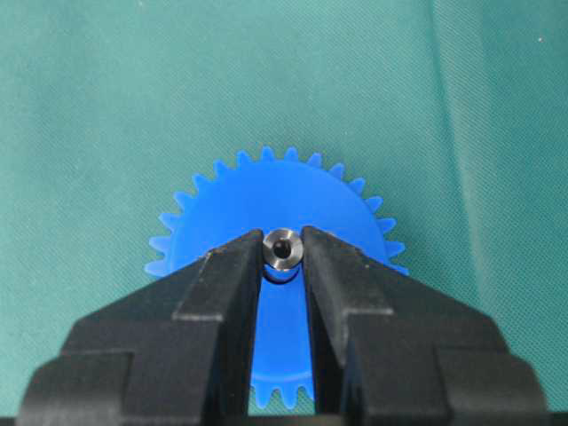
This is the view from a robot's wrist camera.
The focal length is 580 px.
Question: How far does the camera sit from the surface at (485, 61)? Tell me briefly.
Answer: It's 245 mm away.

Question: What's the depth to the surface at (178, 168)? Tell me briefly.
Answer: Close to 229 mm.

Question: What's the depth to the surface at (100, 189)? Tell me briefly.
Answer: I'd say 226 mm.

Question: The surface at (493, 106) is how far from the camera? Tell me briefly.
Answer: Around 240 mm.

